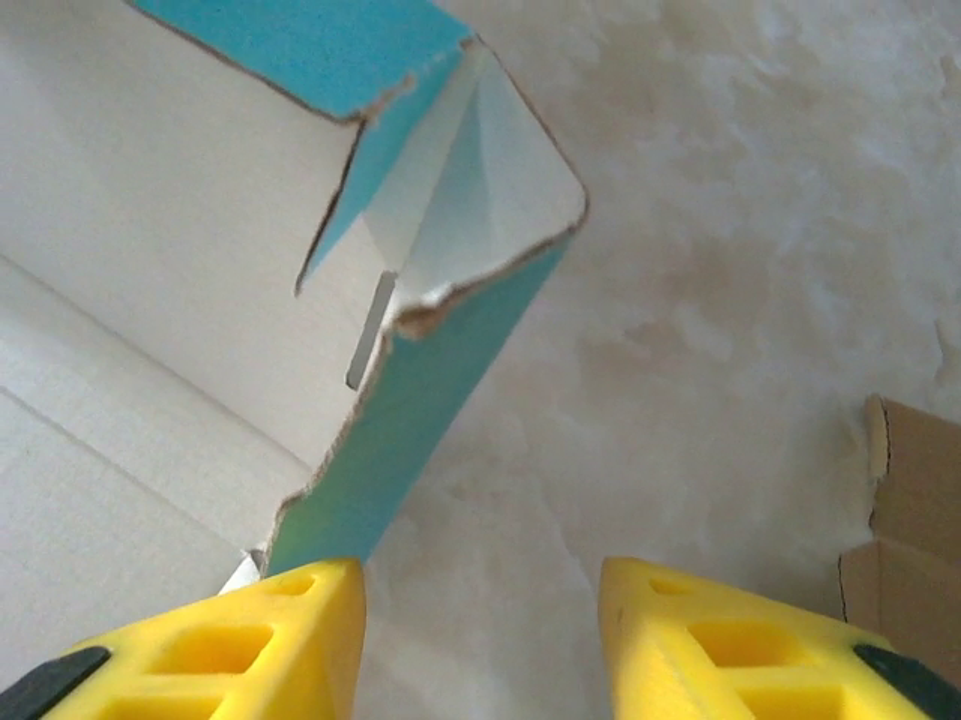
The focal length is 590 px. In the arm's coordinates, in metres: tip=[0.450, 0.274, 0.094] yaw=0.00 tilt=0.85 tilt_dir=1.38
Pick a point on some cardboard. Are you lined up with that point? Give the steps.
Cardboard: at (898, 578)
Where the gripper would land if lowered straight down: (423, 595)
Error right in the image ≈ 0.156 m
Error up in the image ≈ 0.004 m
Image right, in the arm's axes = (cos(yaw), sin(yaw)) = (cos(0.00), sin(0.00)) = (1.000, 0.000)
Image up, in the arm's axes = (-sin(yaw), cos(yaw)) = (0.000, 1.000)
Move = error right · image right + error up · image up = 0.156 · (1.000, 0.000) + 0.004 · (0.000, 1.000) = (0.156, 0.004) m
New position = tip + move = (0.450, 0.274) + (0.156, 0.004) = (0.606, 0.278) m
Length of the move = √(0.156² + 0.004²) = 0.156 m
Lined up (within 0.02 m)? 0.156 ≥ 0.02, so no
